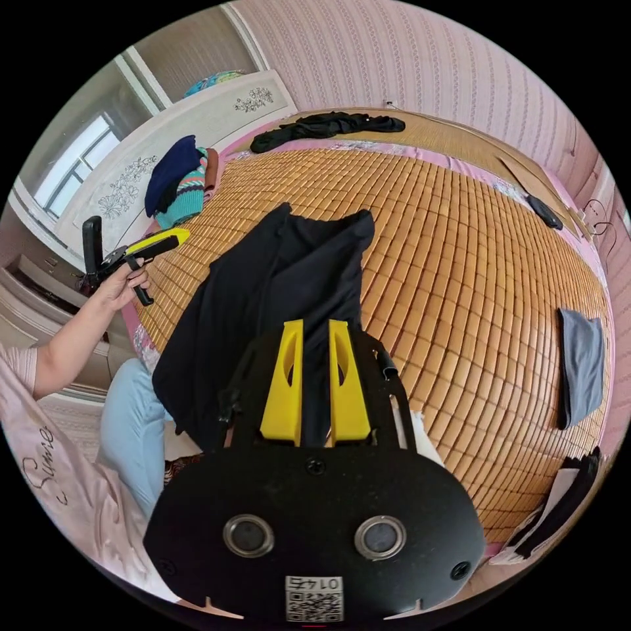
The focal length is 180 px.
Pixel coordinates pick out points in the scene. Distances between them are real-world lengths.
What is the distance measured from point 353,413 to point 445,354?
229mm

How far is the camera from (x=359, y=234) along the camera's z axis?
29.6 centimetres

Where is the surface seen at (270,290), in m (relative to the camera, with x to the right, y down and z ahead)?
(-0.071, -0.049, 0.284)

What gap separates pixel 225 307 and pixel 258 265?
9.8 cm

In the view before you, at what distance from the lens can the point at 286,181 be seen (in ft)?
1.469

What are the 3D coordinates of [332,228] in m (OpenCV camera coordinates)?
(0.035, -0.185, 0.339)

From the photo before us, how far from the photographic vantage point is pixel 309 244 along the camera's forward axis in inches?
13.01

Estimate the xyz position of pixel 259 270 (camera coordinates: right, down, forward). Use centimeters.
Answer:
(-10.2, -9.4, 32.4)

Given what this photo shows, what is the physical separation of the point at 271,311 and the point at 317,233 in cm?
18.6

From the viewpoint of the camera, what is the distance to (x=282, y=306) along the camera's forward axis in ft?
0.892

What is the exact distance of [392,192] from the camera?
34.4 cm

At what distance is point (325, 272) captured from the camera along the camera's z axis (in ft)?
0.930

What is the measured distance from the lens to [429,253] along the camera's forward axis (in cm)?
27.9

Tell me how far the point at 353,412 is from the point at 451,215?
442mm

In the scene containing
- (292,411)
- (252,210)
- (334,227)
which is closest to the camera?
(292,411)

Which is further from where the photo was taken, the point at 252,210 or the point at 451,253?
the point at 252,210

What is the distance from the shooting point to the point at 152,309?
0.407m

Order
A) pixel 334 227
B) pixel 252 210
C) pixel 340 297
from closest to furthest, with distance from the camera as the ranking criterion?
pixel 340 297 → pixel 334 227 → pixel 252 210

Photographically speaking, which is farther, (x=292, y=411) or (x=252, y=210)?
(x=252, y=210)

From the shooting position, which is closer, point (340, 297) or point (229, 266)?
point (340, 297)

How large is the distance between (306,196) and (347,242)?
0.220m

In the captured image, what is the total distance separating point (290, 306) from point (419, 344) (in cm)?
19.4

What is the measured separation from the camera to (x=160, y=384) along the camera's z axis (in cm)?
31.1
